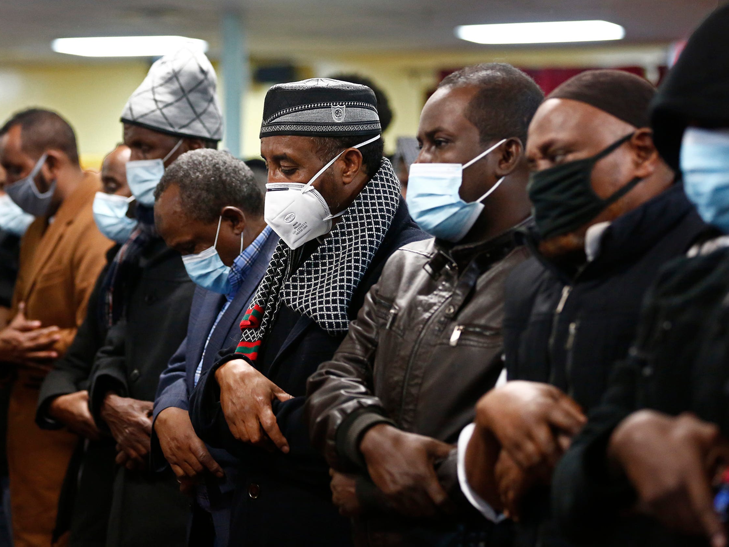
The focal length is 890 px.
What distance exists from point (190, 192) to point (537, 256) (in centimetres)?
160

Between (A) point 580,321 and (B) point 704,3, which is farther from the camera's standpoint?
(B) point 704,3

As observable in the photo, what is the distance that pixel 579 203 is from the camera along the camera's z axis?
1.77 m

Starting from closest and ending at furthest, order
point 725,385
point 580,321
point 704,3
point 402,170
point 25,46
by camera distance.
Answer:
point 725,385 < point 580,321 < point 402,170 < point 704,3 < point 25,46

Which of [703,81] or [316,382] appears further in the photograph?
[316,382]

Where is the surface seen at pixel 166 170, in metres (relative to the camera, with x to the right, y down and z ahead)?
(-0.71, -0.37, 3.21)

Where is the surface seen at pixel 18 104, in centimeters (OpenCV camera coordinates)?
(-485, -237, 1250)

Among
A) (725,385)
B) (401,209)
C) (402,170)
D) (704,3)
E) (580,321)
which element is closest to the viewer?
(725,385)

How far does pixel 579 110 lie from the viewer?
1.82 m

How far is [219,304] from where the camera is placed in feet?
10.4

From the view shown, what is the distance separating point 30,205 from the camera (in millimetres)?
4607

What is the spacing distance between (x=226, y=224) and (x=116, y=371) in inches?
30.8

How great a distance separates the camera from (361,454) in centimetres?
205

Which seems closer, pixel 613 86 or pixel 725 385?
pixel 725 385

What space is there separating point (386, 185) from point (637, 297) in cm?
124

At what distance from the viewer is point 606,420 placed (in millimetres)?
1477

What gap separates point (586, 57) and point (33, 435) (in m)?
9.28

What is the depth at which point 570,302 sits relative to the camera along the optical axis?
171cm

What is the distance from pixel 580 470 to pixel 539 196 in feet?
2.00

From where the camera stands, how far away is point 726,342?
1.36 meters

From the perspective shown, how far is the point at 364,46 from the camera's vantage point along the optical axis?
440 inches

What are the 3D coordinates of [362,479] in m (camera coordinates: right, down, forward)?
(0.00, 0.49, 2.09)

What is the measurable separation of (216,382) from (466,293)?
3.14 ft
